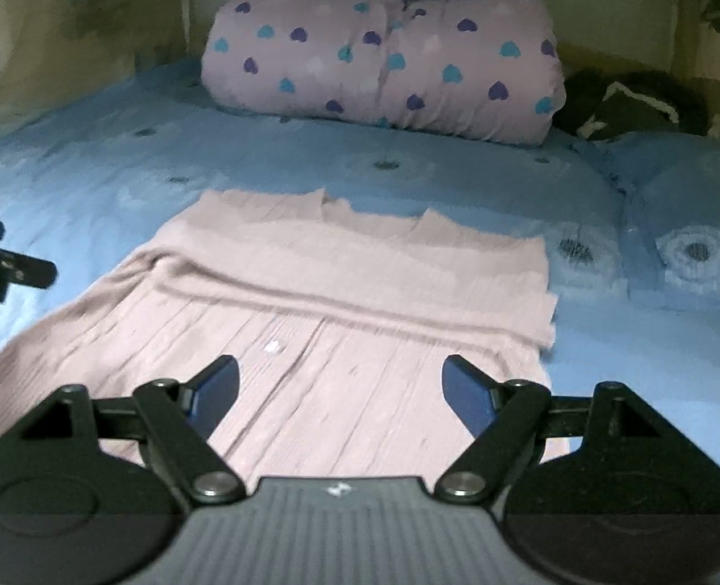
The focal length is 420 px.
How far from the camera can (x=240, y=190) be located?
552 mm

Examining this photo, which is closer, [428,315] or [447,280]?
[428,315]

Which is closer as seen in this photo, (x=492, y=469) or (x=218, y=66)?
(x=492, y=469)

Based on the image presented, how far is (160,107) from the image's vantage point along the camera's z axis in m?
1.090

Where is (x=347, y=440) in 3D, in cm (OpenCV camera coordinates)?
(-0.7, 9.5, 25.9)

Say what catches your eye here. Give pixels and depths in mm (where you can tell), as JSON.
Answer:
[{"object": "rolled heart-print quilt", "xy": [386, 63], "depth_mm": 802}, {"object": "bed", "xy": [107, 183], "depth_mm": 617}, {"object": "crosswise band", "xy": [335, 291]}, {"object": "pink knit garment", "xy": [312, 331], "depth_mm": 346}]

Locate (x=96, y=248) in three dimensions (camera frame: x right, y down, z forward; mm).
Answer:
(-324, -50, 448)

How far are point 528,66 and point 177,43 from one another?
1420 mm

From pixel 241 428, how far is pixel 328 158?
580 mm

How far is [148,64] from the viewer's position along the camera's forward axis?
1318mm

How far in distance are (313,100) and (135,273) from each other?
66.5 centimetres

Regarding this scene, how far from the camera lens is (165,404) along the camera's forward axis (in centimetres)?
8.2

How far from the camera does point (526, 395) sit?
0.089 meters

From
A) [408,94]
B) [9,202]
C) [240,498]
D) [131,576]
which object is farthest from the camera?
[408,94]

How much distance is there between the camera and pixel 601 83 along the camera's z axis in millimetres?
990

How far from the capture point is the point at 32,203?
55.5 centimetres

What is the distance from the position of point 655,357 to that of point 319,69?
2.761ft

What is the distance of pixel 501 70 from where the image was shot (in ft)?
2.430
